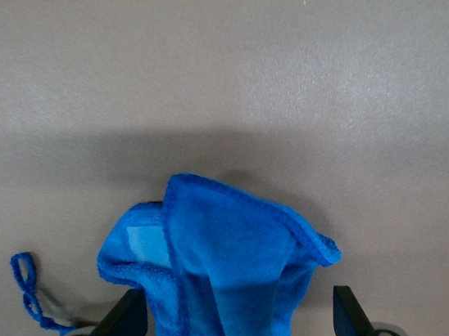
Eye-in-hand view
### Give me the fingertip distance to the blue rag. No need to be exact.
0.03 m

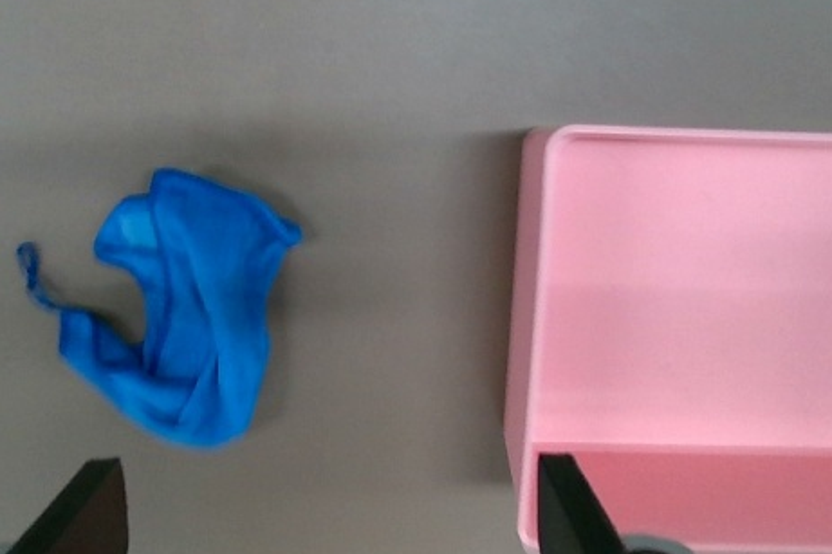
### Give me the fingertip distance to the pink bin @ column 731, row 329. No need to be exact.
0.39 m

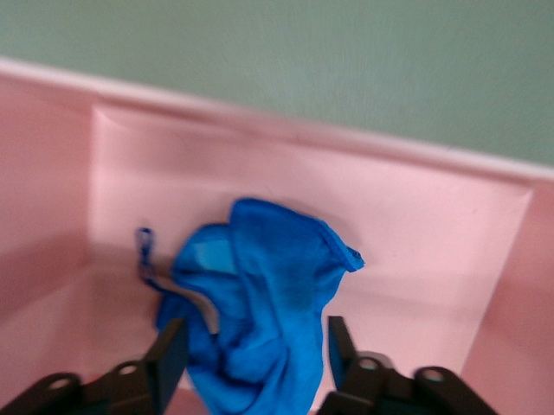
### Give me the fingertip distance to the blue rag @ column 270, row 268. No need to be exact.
0.05 m

